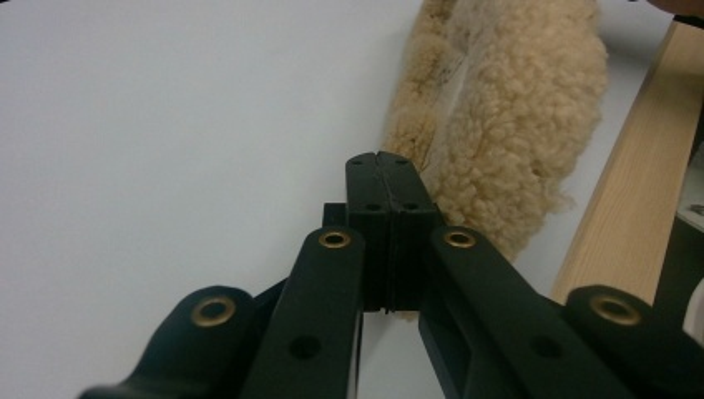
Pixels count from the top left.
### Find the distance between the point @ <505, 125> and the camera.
0.103 m

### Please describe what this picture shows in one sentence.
A black robotic gripper with closed jaws is positioned over a white surface beside a fluffy, cream-coloured item, with a strip of light wood to the right.

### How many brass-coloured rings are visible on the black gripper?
Four rings

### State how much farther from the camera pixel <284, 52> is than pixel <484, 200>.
0.208 m

